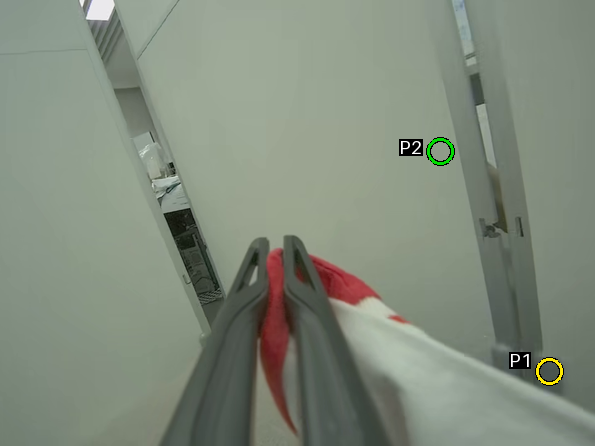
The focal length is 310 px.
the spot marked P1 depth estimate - 0.576 metres
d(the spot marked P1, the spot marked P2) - 0.440 metres
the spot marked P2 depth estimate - 0.567 metres
